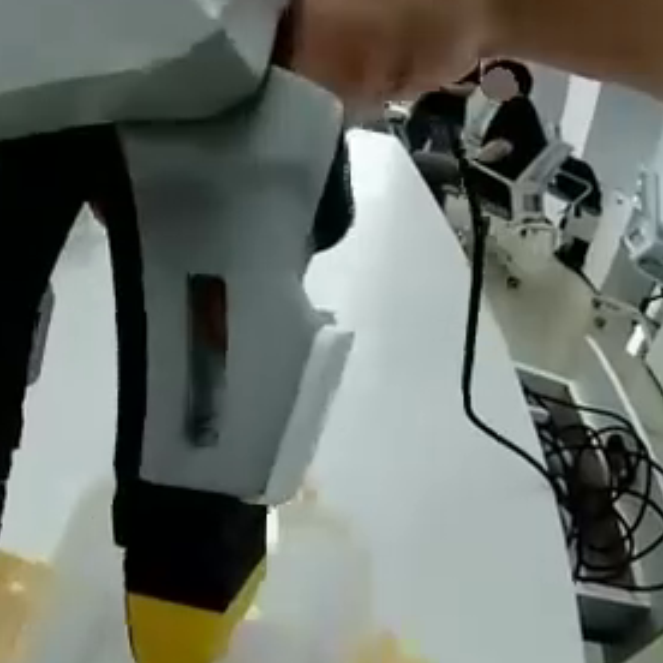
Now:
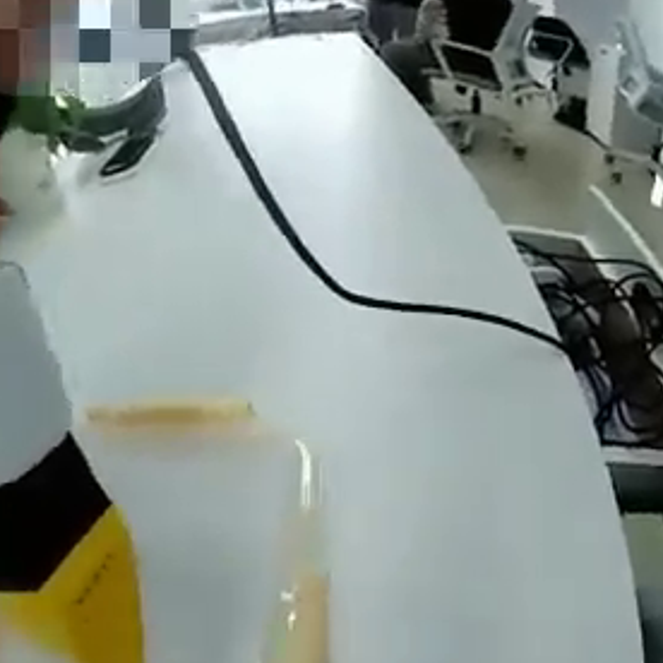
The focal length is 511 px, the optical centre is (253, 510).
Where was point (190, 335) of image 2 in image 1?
hidden
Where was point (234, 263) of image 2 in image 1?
hidden
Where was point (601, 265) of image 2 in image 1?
[583, 412]
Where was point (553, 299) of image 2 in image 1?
[540, 436]
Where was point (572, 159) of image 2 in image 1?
[561, 298]
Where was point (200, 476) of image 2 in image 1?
hidden
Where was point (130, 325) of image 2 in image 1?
hidden
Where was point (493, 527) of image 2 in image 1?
[495, 630]
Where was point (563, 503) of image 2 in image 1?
[550, 618]
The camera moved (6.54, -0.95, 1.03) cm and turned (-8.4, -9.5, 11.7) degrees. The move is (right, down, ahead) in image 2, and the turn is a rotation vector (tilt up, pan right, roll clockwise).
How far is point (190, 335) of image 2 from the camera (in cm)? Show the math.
Same point in image 1: hidden, so can't triangulate
Depth ≈ 30.7 cm
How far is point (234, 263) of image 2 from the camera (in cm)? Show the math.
Same point in image 1: hidden, so can't triangulate
Depth ≈ 34.1 cm
